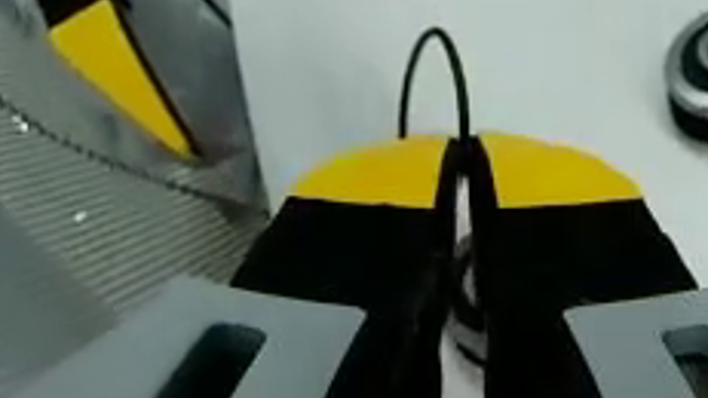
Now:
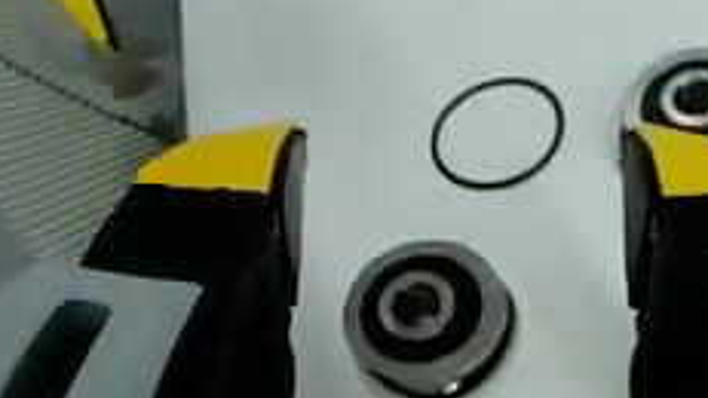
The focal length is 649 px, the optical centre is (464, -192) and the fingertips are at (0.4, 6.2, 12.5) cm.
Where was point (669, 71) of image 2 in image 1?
[704, 28]
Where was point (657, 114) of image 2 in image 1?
[695, 68]
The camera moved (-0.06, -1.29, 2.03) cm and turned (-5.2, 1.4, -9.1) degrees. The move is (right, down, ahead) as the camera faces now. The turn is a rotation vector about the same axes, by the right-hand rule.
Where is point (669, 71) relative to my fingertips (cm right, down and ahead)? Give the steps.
Match in image 1: (704, 28)
Lens distortion: significant, but it mostly cancels in the depth
With the camera's turn undone = (704, 28) rotated by (5.2, -1.4, 9.1) degrees = (648, -5)
Parallax in y = -5 - 71 = -76 px
Pixels from centre = -5 - (-192) = 187 px
Depth = (focal length * move down - pixels from centre * move ahead) / parallax = (649 * (-1.29) - 187 * 2.03) / (-76) = (-837.21 - 379.61) / (-76) = -1216.82 / (-76) = 16.0 cm
Right of the camera ~ 5.6 cm
Down from the camera ~ 7.2 cm
Offset = (right, down, depth) - fingertips = (5.6, 7.2, 16.0) - (0.4, 6.2, 12.5) = (5.2, 1.0, 3.5) cm
Between the fingers? no
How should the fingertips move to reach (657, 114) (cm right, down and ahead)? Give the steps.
Match in image 1: (695, 68)
Lens distortion: significant, but it mostly cancels in the depth
With the camera's turn undone = (695, 68) rotated by (5.2, -1.4, 9.1) degrees = (632, 31)
Parallax in y = 31 - 114 = -83 px
Pixels from centre = 31 - (-192) = 223 px
Depth = (focal length * move down - pixels from centre * move ahead) / parallax = (649 * (-1.29) - 223 * 2.03) / (-83) = (-837.21 - 452.69) / (-83) = -1289.9 / (-83) = 15.5 cm
Right of the camera ~ 5.2 cm
Down from the camera ~ 8.2 cm
Offset = (right, down, depth) - fingertips = (5.2, 8.2, 15.5) - (0.4, 6.2, 12.5) = (4.8, 2.0, 3.0) cm
Between the fingers? no
